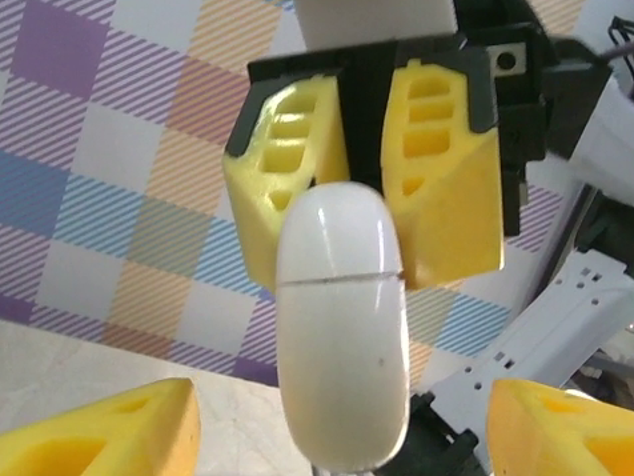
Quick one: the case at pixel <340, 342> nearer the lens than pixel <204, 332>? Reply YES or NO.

YES.

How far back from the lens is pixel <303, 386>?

About 8.2 centimeters.

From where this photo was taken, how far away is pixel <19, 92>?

About 59.5 centimeters.

